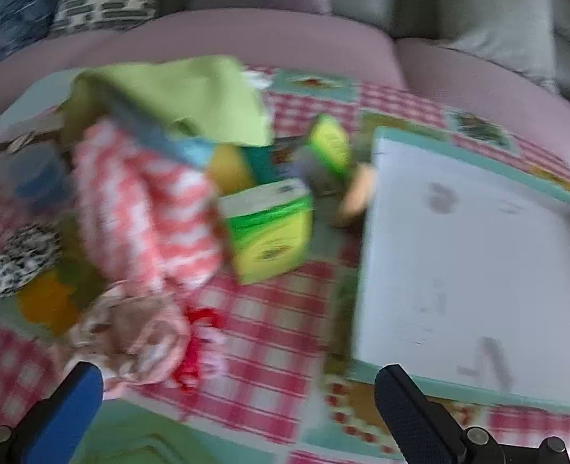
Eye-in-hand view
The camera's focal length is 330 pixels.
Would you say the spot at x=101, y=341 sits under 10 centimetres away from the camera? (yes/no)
no
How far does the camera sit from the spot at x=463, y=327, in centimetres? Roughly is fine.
The spot at x=463, y=327 sits about 19 centimetres away.
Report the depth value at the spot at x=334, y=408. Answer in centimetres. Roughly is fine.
Approximately 16 centimetres.
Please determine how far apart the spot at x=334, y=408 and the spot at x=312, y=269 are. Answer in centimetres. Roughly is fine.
I get 9 centimetres.
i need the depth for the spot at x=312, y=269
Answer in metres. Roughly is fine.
I'd estimate 0.22 metres.
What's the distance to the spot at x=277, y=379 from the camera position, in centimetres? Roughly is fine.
The spot at x=277, y=379 sits about 17 centimetres away.
